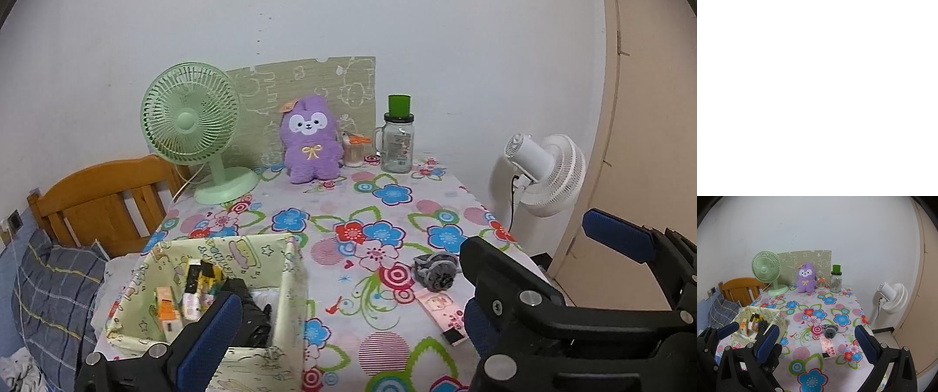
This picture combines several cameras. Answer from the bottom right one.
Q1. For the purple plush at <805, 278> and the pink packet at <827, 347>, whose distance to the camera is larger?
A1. The purple plush lies farther out.

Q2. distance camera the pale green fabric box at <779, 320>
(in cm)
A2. Roughly 29.8 centimetres from the viewpoint.

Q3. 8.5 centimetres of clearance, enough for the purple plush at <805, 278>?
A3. No.

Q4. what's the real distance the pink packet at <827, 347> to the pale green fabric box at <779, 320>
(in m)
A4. The distance is about 0.189 metres.

